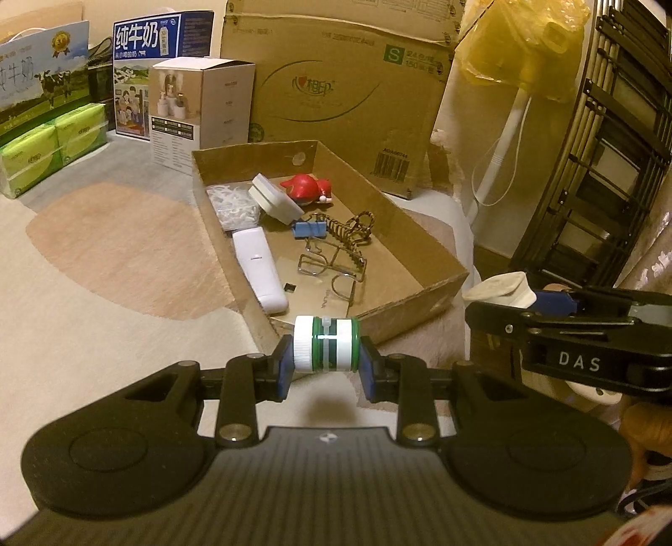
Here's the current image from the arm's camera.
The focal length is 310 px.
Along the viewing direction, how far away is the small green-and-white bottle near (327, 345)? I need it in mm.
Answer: Approx. 140 millimetres
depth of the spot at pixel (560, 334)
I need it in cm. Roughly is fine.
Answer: Approx. 11 centimetres
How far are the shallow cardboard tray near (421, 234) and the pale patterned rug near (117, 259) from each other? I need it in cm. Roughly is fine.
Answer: Approx. 36 centimetres
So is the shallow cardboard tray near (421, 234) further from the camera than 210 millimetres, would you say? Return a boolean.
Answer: True
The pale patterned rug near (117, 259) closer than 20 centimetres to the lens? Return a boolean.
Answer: False
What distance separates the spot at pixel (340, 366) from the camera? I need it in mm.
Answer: Approx. 139 millimetres
